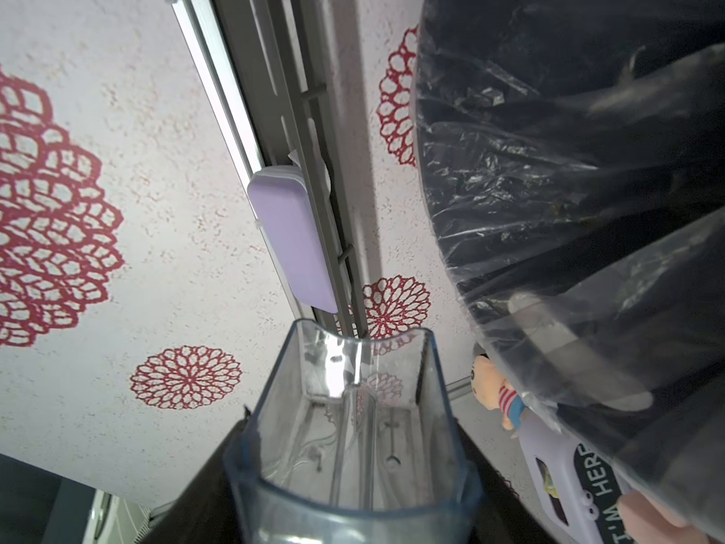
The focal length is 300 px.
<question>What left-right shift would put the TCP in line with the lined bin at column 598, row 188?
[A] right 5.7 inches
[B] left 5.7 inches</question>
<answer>[A] right 5.7 inches</answer>
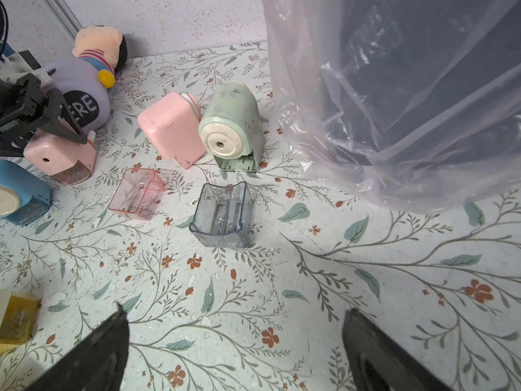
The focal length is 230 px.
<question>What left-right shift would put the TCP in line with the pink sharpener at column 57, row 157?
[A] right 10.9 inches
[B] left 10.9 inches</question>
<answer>[B] left 10.9 inches</answer>
